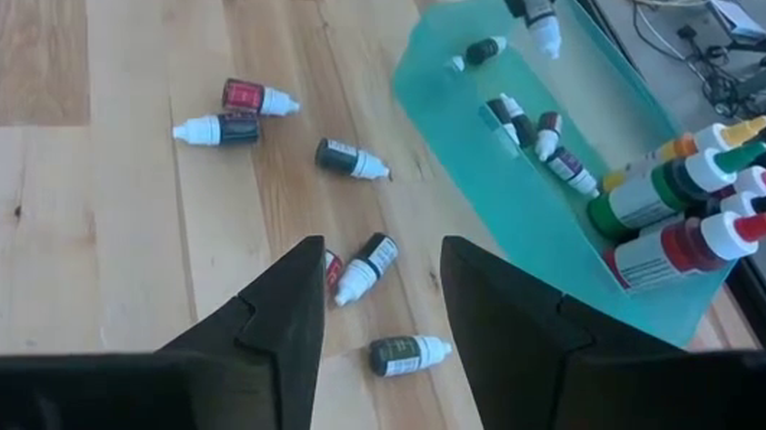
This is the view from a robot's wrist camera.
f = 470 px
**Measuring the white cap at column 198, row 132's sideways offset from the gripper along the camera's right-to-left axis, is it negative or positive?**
positive

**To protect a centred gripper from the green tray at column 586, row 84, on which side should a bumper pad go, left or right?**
right

